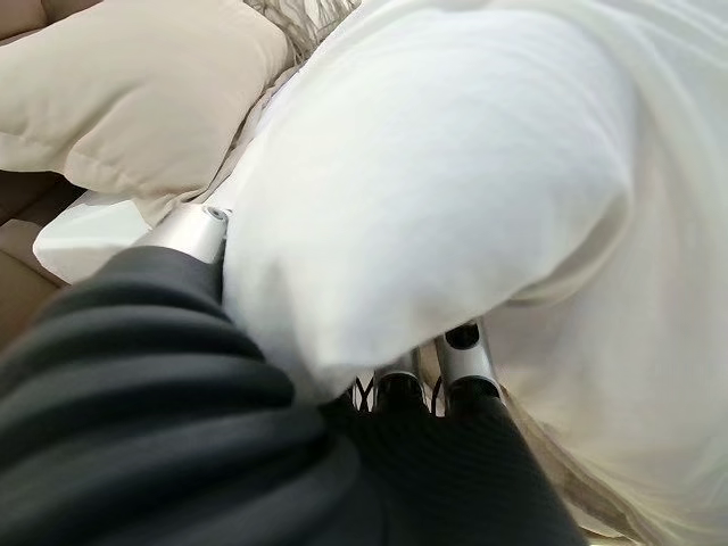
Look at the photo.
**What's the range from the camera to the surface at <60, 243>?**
19.8 inches

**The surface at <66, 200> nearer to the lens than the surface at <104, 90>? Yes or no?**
no

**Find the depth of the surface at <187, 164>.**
19.0 inches

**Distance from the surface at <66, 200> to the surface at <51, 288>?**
5.6 inches

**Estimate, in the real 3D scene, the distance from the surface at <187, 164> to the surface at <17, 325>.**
13.3 inches

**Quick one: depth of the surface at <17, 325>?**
19.1 inches

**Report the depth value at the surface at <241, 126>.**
21.1 inches

